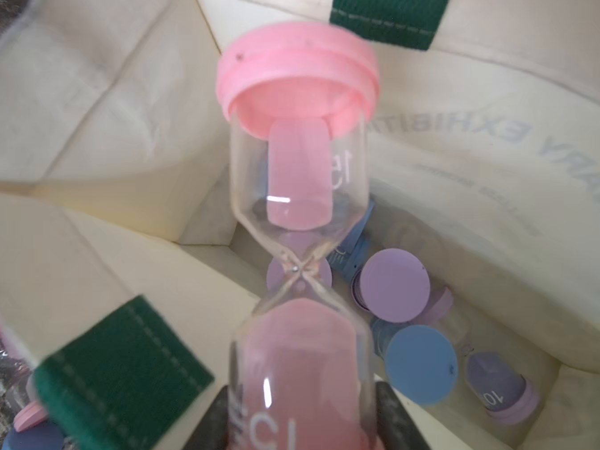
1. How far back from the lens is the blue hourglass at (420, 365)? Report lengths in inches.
about 7.1 in
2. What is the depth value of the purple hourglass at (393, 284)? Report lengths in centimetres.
about 18.9 cm
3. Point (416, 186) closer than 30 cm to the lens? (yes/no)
yes
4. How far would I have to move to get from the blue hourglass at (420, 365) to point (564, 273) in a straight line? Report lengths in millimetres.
about 96 mm
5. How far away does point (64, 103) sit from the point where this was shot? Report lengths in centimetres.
about 10.6 cm
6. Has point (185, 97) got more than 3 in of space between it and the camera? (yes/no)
yes
